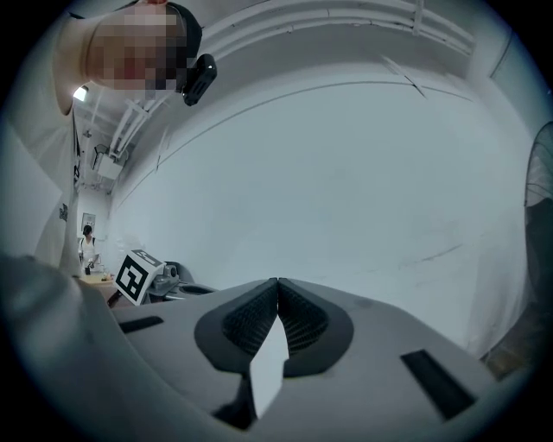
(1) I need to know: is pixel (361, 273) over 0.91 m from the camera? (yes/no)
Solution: No
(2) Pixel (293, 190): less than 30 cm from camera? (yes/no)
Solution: No
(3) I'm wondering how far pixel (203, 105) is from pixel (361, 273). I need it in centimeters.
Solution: 194 cm
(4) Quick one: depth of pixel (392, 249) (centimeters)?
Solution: 41 cm
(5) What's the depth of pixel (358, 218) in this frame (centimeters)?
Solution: 48 cm
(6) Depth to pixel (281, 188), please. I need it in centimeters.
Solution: 60 cm
